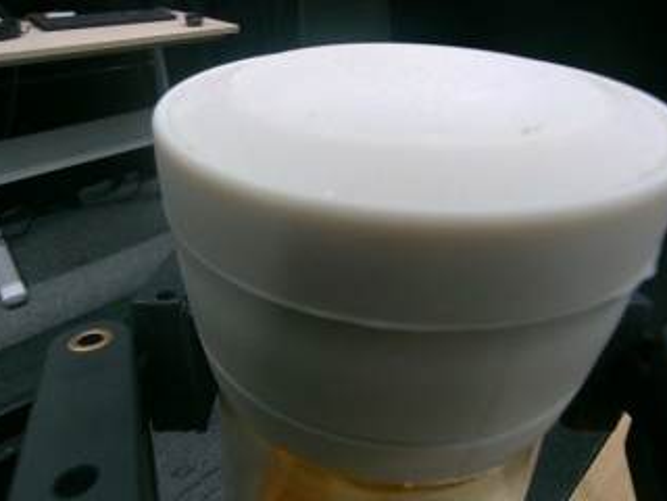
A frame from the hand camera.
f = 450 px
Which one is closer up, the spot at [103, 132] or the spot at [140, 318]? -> spot at [140, 318]
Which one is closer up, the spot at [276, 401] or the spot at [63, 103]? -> spot at [276, 401]
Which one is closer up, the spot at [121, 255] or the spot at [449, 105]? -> spot at [449, 105]
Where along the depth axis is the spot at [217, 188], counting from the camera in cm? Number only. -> 5
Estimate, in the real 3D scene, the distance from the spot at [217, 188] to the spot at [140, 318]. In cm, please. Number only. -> 4
